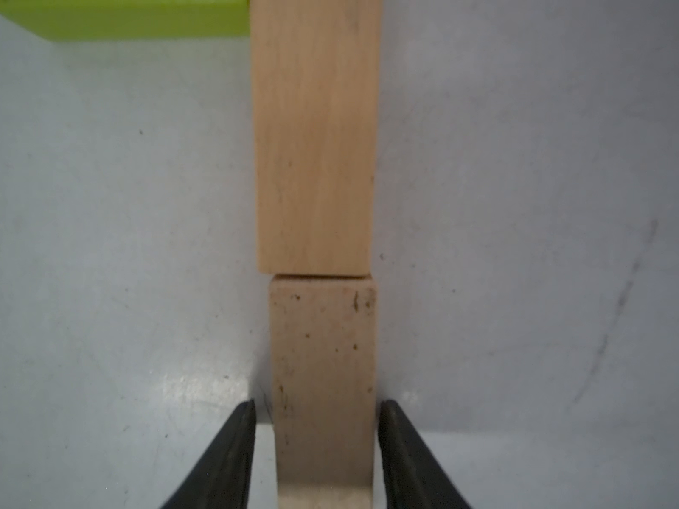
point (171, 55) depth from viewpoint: 0.073 m
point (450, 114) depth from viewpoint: 0.080 m
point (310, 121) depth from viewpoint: 0.066 m
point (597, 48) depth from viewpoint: 0.079 m
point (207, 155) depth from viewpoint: 0.079 m
